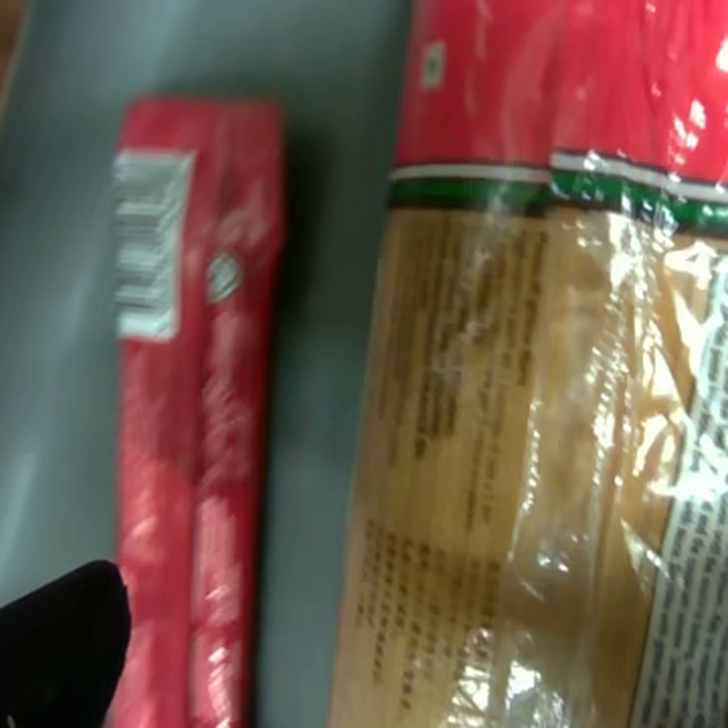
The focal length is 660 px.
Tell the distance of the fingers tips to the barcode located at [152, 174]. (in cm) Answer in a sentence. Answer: The barcode located at [152, 174] sits 8.4cm from the gripper's fingertips.
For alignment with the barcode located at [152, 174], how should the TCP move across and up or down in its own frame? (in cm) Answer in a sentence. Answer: Aligning the claw with the barcode located at [152, 174] in the gripper's own frame takes 5.1cm to the left and 5.3cm up.
